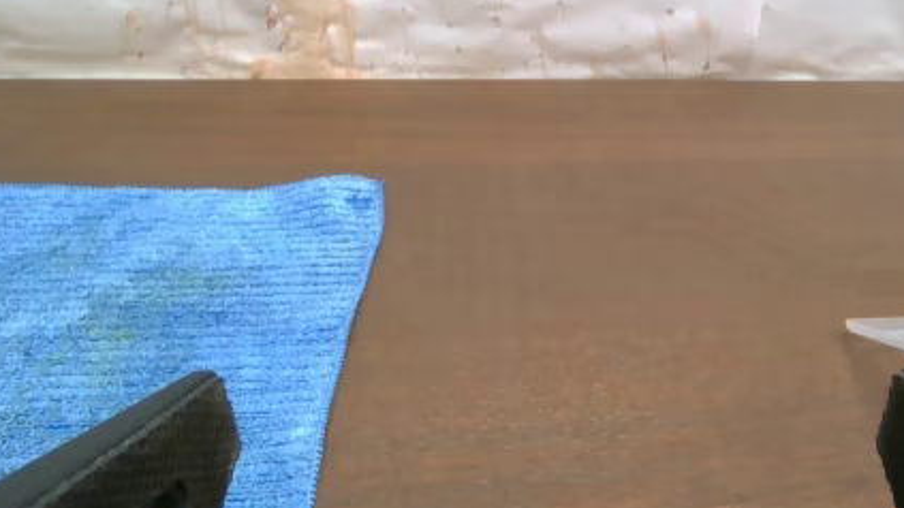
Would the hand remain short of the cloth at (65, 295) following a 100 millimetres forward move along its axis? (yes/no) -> yes
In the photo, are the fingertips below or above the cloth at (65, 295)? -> below
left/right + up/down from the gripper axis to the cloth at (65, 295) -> 10.2 inches to the left and 5.8 inches down
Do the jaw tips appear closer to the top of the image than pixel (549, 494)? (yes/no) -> yes
